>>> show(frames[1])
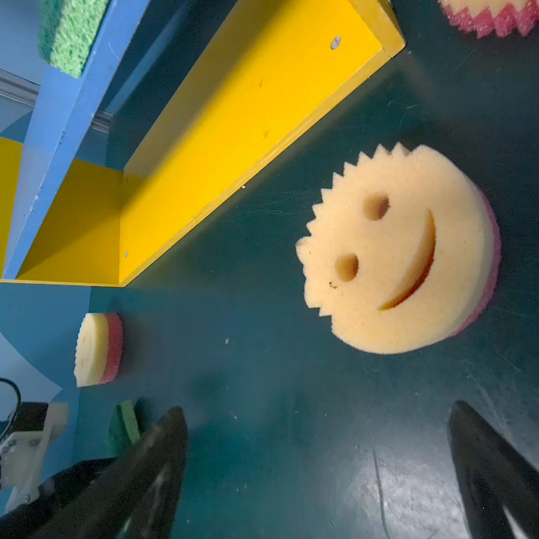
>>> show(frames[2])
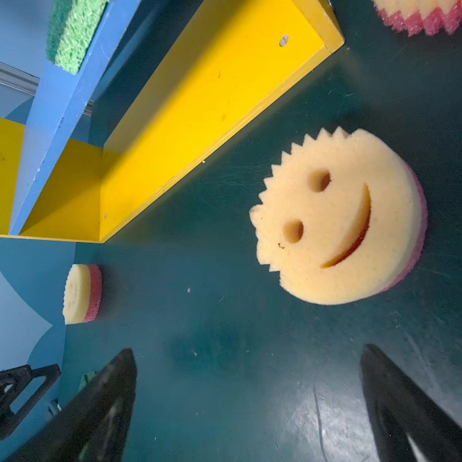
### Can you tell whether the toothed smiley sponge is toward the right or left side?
right

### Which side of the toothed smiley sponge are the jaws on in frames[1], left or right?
left

